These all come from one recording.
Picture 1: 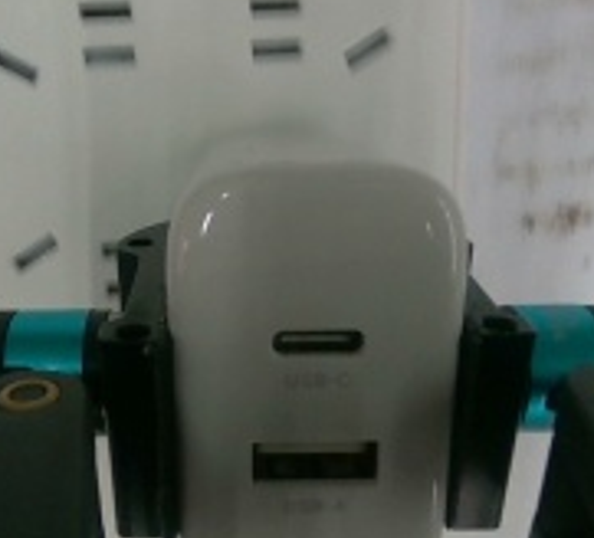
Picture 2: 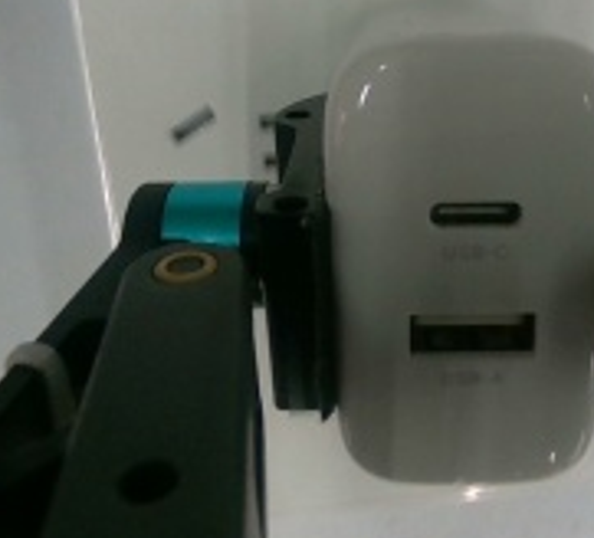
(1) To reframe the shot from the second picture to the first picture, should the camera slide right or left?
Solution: right
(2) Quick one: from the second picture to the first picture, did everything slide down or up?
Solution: down
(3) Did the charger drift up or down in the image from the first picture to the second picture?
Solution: up
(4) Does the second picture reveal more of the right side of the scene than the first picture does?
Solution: no
